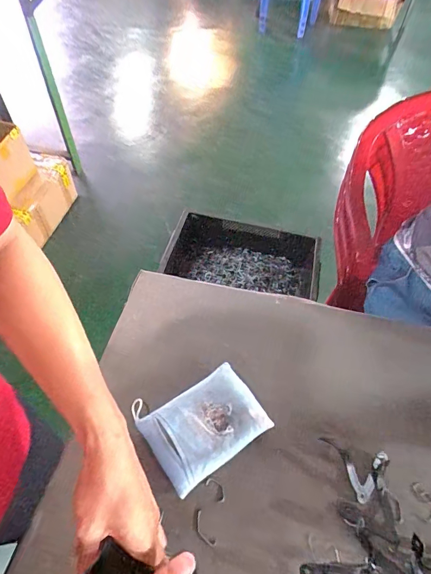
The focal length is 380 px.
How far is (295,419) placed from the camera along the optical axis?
560 millimetres

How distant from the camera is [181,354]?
64.3 centimetres

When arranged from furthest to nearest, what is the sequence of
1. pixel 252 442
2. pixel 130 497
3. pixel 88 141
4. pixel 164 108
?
pixel 164 108
pixel 88 141
pixel 252 442
pixel 130 497

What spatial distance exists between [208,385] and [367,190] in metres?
0.985

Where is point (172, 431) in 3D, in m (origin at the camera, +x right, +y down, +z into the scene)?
(-0.060, 0.204, 0.534)

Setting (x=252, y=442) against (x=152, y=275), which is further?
(x=152, y=275)

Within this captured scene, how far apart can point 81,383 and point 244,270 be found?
0.614 m

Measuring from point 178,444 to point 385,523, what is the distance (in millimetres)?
291

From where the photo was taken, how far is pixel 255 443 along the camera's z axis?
545 mm

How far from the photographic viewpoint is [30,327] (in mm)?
314

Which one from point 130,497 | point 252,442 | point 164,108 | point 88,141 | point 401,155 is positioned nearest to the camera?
point 130,497

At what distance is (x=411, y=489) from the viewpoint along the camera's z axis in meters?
0.520

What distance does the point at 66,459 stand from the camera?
564mm

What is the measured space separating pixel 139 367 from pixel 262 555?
0.314m

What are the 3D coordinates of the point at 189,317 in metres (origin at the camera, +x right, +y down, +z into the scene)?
(-0.046, 0.054, 0.678)

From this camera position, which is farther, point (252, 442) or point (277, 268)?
point (277, 268)

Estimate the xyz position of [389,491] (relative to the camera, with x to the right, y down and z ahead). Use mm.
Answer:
(239, 282, 519)

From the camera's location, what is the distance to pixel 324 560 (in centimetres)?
46.5

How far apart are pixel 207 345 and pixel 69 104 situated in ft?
7.734

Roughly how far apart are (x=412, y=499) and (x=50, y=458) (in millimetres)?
517

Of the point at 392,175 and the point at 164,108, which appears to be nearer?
the point at 392,175

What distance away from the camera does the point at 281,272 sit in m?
0.937

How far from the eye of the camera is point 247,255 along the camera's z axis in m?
0.947
